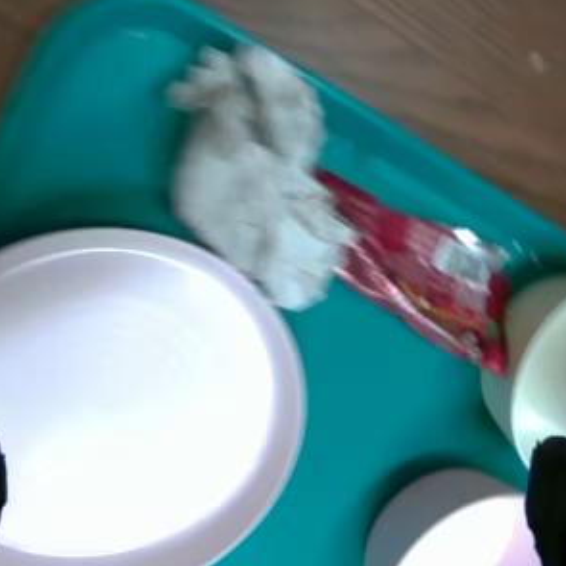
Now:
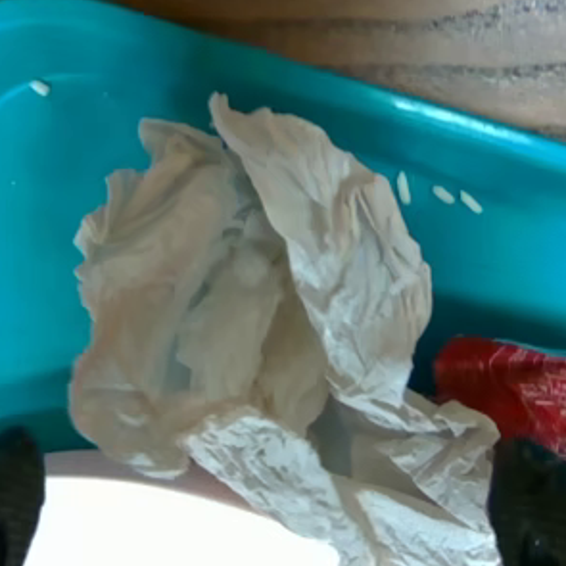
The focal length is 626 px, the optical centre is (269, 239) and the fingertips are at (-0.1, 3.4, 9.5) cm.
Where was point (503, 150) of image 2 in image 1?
[342, 102]
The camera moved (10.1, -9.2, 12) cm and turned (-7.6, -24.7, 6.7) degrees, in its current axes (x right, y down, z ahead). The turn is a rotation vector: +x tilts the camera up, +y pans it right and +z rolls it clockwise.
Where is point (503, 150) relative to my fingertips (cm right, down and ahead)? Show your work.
In image 1: (342, 102)
Lens distortion: small
Without the rotation = (342, 102) rotated by (7.6, 24.7, -6.7) degrees = (634, -47)
Parallax in y = -47 - 150 = -197 px
Pixels from centre = -47 - 239 = -286 px
Depth = (focal length * move down - pixels from centre * move ahead) / parallax = (626 * (-9.2) - (-286) * 12) / (-197) = (-5759.2 - (-3432)) / (-197) = -2327.2 / (-197) = 11.8 cm
Right of the camera = (x - centre x) * depth / focal length = (503 - 269) * 11.8 / 626 = 4.4 cm
Down from the camera = (y - centre y) * depth / focal length = (150 - 239) * 11.8 / 626 = -1.7 cm
From the fingertips = (right, down, depth) - fingertips = (4.4, -1.7, 11.8) - (-0.1, 3.4, 9.5) = (4.5, -5.1, 2.3) cm
Would the fingertips close on that exact spot? no
